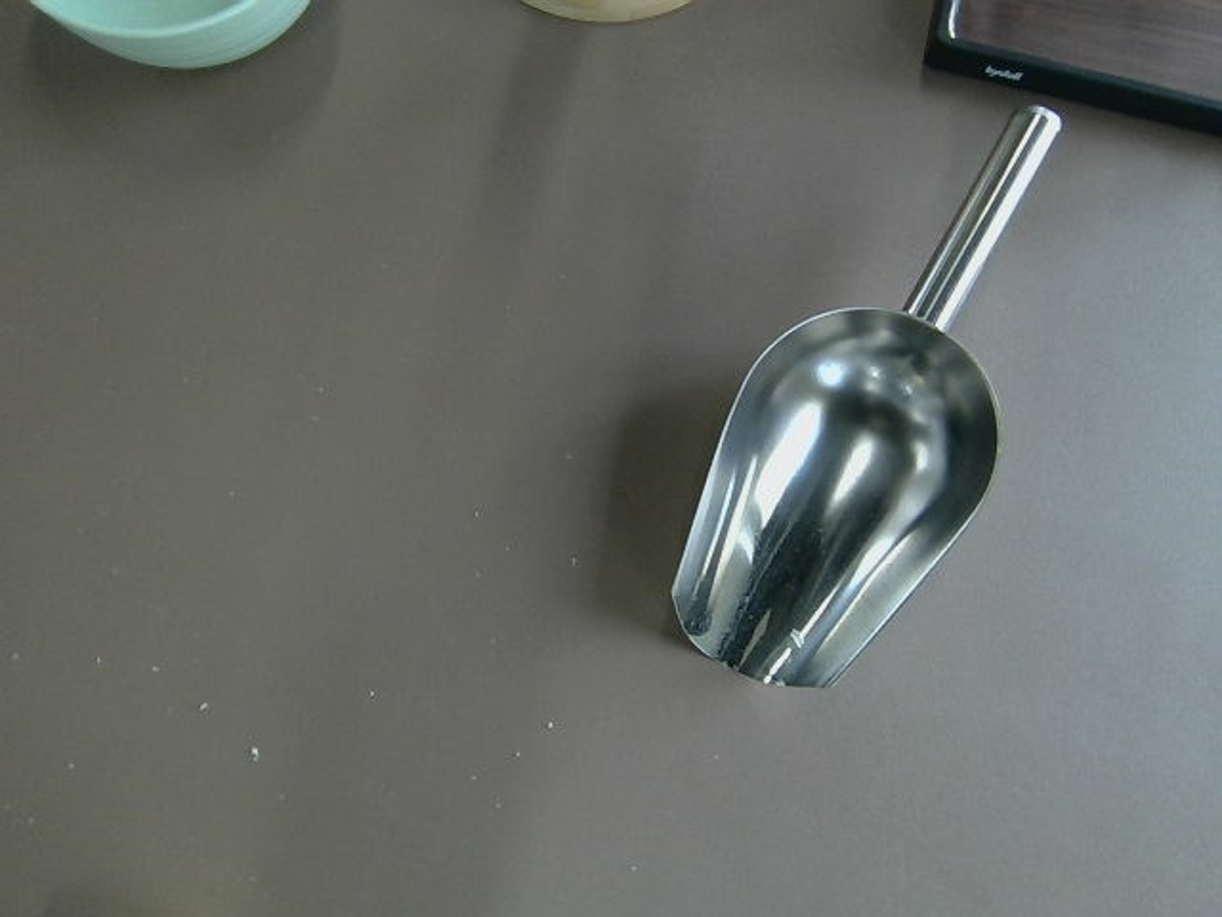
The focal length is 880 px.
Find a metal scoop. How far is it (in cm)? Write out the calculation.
Pixel: (850, 472)
Endpoints: (774, 343), (998, 432)
Size in pixels = sqrt((998 - 774)^2 + (432 - 343)^2) = 241 px
Physical size ≈ 8.6 cm
Distance = focal length * physical size / size in pixels = 880 * 8.6 / 241 = 31.4 cm
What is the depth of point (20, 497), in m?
0.35
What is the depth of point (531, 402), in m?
0.36
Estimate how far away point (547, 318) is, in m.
0.37
